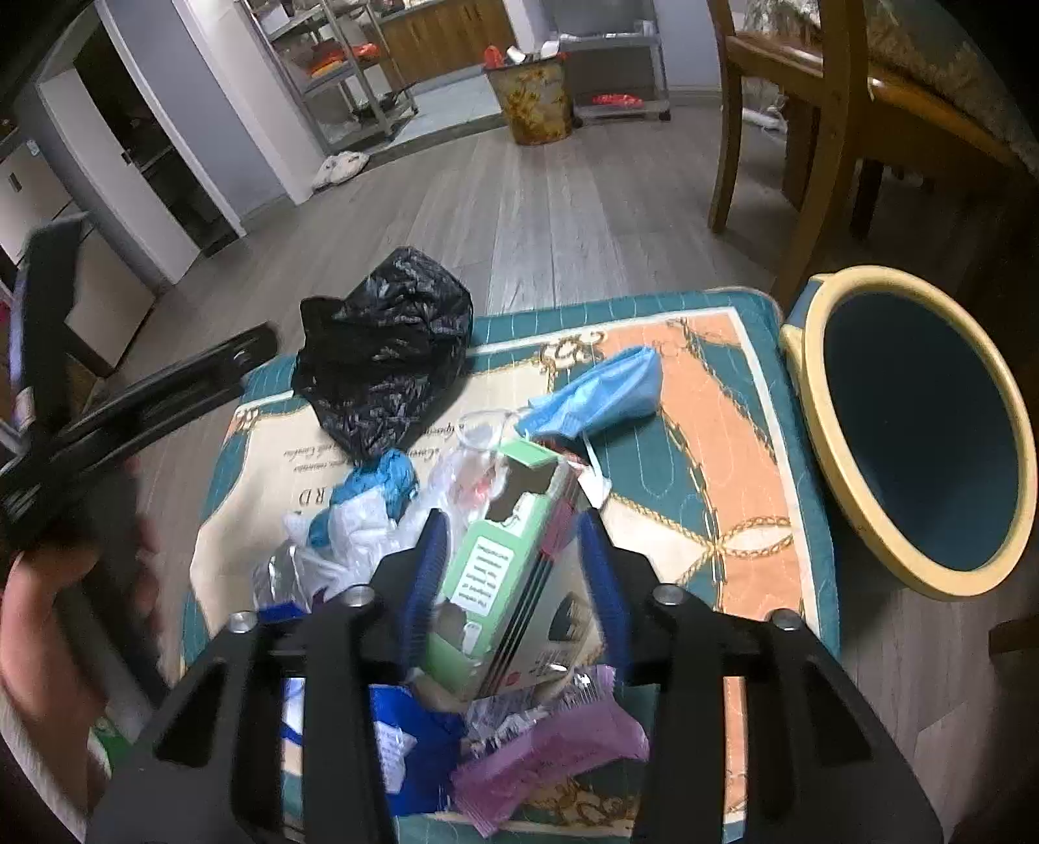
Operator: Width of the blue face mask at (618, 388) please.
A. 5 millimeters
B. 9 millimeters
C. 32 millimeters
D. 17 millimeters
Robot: C
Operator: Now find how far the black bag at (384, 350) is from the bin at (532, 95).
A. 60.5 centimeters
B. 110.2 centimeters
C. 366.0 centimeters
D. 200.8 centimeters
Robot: B
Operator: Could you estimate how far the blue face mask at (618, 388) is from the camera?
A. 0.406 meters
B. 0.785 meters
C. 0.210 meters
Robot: C
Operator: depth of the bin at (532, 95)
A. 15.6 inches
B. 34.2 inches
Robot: B
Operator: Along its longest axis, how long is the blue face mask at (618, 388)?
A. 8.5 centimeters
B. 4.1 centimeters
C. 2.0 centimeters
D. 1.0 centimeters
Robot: A
